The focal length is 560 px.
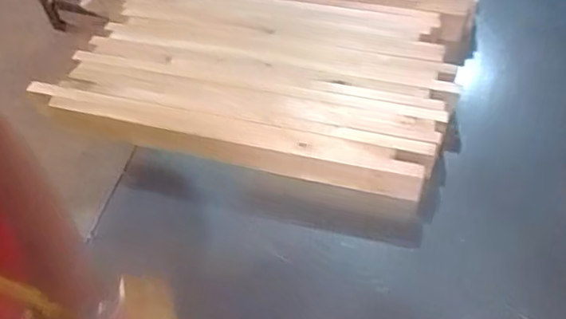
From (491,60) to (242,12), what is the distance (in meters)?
0.40

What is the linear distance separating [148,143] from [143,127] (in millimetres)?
27

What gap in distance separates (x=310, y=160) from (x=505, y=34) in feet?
1.47

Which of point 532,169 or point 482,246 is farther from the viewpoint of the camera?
point 532,169

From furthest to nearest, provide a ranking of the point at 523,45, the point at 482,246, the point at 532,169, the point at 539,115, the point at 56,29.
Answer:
the point at 56,29, the point at 523,45, the point at 539,115, the point at 532,169, the point at 482,246

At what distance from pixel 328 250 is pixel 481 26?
498 millimetres

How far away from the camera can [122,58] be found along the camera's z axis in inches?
32.32

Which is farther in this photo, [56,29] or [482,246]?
[56,29]

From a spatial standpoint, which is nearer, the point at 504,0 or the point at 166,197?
the point at 166,197

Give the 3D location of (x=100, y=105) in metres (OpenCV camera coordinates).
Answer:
(-0.247, -0.073, 0.749)

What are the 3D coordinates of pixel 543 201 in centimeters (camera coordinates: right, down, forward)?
(31.6, 5.1, 67.3)

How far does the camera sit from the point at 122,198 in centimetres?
71.4

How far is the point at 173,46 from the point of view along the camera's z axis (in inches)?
32.44

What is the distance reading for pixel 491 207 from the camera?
67.3 centimetres

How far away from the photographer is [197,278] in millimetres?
634

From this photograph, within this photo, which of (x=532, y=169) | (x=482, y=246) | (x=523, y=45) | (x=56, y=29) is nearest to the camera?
(x=482, y=246)

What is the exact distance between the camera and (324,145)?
2.248ft

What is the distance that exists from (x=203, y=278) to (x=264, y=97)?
25.4 cm

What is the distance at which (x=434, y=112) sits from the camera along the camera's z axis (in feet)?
2.32

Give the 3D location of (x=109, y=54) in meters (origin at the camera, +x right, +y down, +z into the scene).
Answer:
(-0.259, -0.157, 0.829)

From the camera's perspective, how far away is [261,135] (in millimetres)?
703

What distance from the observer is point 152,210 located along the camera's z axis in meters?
0.70

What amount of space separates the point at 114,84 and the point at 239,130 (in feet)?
0.68
